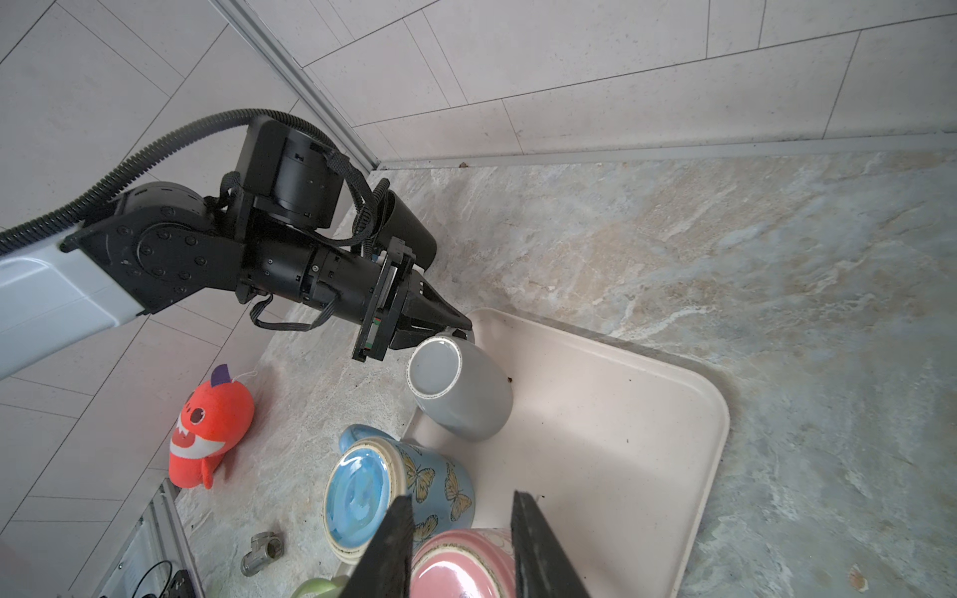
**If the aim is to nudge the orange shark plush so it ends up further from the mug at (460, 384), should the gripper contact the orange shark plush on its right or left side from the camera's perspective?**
Right.

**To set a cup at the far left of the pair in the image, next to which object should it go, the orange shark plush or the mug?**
The orange shark plush.

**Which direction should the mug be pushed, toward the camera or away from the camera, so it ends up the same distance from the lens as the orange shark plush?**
Away from the camera.

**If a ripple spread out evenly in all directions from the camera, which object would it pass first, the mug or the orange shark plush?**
The mug.

